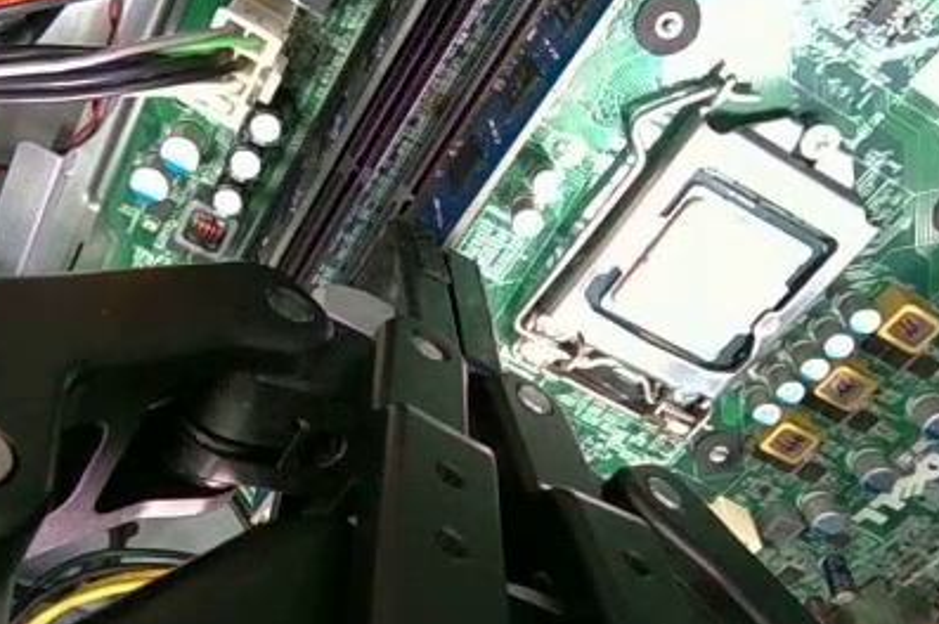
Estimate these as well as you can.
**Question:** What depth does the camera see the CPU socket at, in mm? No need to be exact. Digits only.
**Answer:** 191

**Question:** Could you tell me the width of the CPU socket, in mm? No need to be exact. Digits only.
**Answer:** 66

